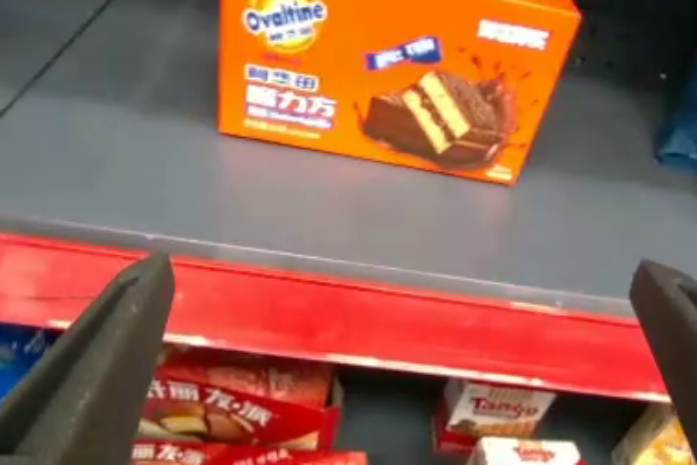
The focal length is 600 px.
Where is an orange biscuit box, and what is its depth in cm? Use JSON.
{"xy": [393, 56], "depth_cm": 31.7}
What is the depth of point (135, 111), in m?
0.344
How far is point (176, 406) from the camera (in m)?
0.580
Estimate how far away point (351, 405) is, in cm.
67.2
